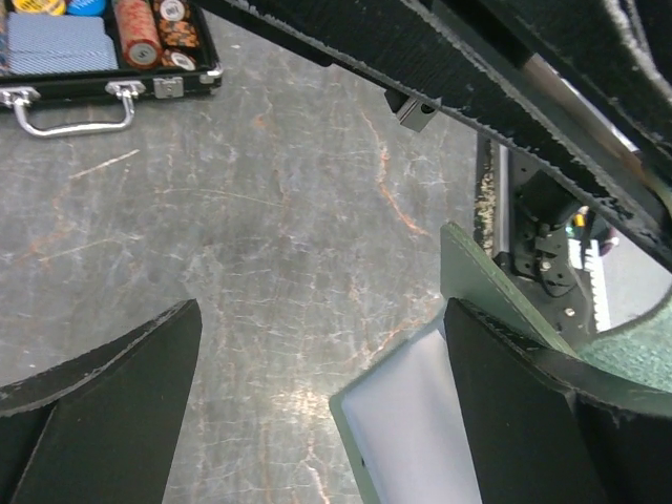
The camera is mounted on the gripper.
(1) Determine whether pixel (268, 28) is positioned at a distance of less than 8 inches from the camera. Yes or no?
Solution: yes
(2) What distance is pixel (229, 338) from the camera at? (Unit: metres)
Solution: It's about 0.390 metres away.
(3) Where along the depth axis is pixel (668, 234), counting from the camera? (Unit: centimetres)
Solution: The camera is 7.8 centimetres from pixel (668, 234).
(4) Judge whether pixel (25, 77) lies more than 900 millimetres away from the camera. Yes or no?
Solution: no
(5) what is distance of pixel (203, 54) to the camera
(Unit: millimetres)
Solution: The camera is 502 millimetres from pixel (203, 54).
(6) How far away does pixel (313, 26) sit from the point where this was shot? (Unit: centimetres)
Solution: Somewhere near 8.5 centimetres.
